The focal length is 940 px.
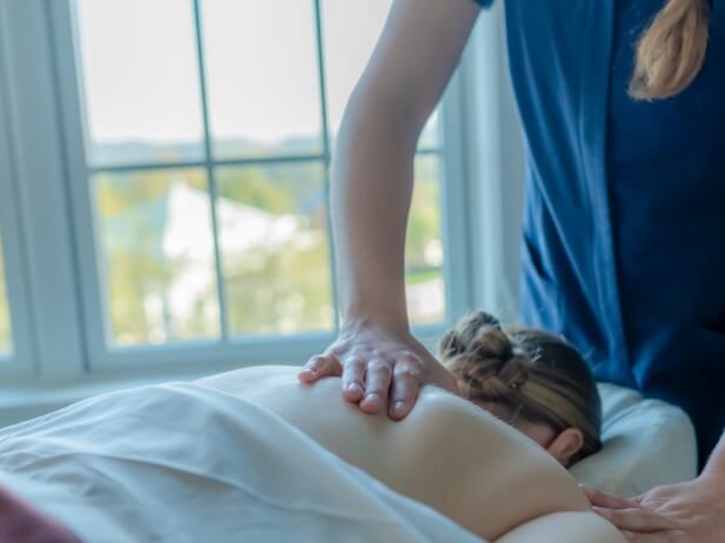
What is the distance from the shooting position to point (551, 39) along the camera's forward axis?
1.11 meters

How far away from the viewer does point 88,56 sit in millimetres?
1992

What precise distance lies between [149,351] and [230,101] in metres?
0.58

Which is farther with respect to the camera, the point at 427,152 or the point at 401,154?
the point at 427,152

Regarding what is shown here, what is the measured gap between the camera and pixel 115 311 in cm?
215

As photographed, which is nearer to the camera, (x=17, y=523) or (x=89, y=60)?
(x=17, y=523)

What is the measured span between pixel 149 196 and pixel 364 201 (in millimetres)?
1069

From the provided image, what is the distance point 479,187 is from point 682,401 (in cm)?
99

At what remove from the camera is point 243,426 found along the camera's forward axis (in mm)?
791

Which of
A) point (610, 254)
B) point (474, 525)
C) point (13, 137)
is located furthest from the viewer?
point (13, 137)

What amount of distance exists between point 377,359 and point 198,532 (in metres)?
0.34

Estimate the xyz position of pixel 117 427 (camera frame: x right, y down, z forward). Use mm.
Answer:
(-211, 135, 819)

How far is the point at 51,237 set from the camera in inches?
77.5

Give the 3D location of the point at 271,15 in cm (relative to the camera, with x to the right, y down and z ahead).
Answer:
(-19, -54, 201)

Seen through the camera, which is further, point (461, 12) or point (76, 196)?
point (76, 196)

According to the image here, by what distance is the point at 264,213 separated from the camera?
83.7 inches

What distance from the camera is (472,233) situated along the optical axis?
6.86 ft

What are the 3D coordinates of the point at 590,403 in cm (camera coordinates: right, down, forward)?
(28, 16, 115)

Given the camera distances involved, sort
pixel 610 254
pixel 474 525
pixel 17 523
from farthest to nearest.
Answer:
1. pixel 610 254
2. pixel 474 525
3. pixel 17 523

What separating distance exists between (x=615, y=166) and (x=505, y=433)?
0.37m

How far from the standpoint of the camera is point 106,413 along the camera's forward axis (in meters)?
0.85

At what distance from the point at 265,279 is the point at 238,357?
198mm

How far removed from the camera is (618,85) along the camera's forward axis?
1057 mm
